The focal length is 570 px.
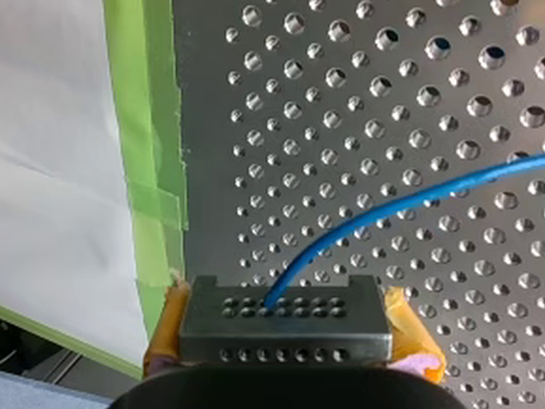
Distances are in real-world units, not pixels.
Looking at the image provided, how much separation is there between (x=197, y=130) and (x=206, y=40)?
51 mm

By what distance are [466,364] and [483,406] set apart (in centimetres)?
3.4

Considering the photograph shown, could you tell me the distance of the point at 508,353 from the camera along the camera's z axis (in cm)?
29.4

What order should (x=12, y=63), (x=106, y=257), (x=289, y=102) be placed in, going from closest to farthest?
(x=289, y=102), (x=12, y=63), (x=106, y=257)

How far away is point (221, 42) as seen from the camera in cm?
26.3

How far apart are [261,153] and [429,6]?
110 mm

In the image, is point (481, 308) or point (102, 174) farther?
point (102, 174)

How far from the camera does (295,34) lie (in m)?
0.244

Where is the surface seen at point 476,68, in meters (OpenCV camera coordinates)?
(0.078, -0.052, 0.219)

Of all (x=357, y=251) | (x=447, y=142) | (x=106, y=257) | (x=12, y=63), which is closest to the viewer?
(x=447, y=142)

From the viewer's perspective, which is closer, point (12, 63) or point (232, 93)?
point (232, 93)

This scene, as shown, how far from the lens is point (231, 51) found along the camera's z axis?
26.4 centimetres

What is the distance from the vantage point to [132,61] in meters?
0.293

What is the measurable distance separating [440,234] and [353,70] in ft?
0.291

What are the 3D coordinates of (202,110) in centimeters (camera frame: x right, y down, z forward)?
(-3.5, -4.8, 29.1)

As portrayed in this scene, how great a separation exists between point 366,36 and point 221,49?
0.230 feet

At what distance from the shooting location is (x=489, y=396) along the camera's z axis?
31.8 centimetres

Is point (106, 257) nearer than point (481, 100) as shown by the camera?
No

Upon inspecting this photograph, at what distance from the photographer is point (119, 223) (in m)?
0.380

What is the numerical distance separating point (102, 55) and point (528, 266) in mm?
236

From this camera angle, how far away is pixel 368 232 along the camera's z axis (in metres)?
0.289

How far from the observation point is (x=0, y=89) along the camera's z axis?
0.370 meters

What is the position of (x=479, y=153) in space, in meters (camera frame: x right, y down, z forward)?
(0.086, -0.021, 0.238)
